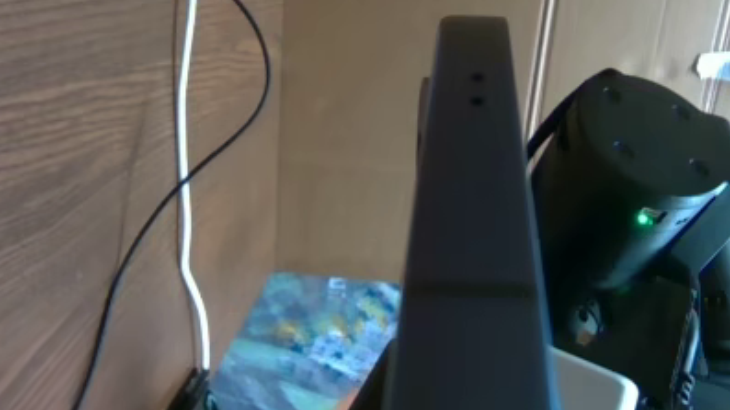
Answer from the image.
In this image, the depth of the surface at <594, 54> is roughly 0.95 m.
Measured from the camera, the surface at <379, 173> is 1.06 m away.
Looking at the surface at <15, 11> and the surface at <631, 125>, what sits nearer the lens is the surface at <631, 125>.
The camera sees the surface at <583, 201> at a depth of 0.20 m.
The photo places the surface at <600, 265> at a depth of 0.21 m.
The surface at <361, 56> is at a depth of 0.99 m.
